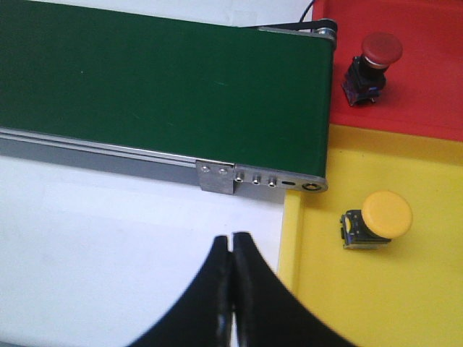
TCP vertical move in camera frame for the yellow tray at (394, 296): down
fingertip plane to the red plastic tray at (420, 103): 30.9 cm
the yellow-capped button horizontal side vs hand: right
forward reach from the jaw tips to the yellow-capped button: 14.7 cm
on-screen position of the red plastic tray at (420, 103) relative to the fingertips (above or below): above
